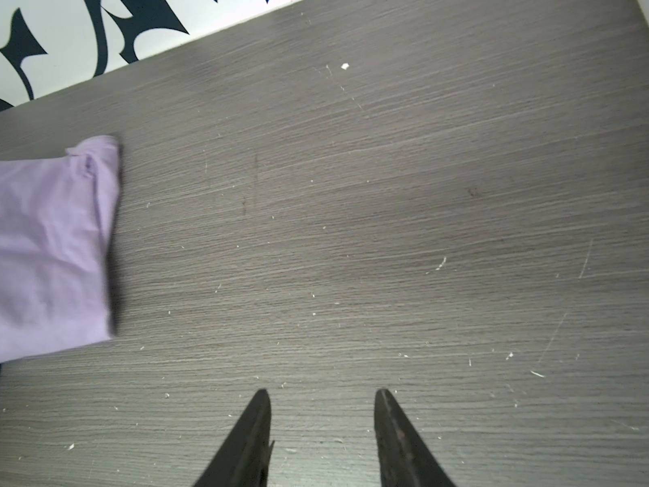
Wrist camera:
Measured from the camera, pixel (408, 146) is 0.244 m away.
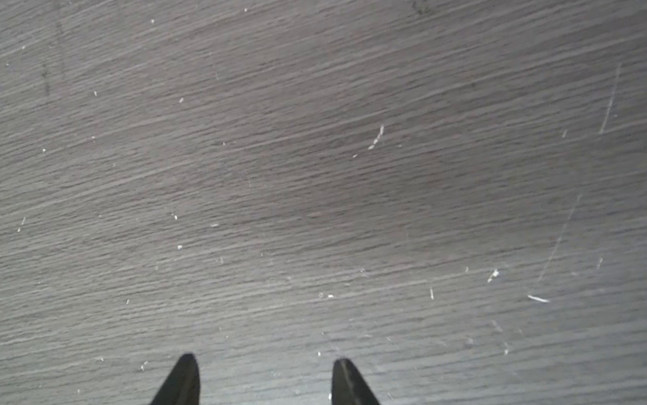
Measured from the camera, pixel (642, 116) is 0.164 m away.
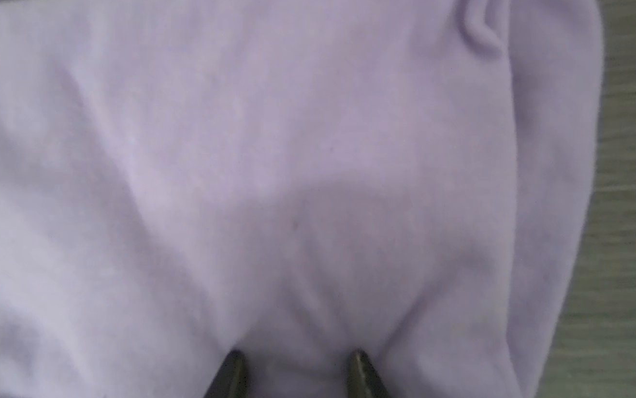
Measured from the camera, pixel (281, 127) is 0.088 m away.
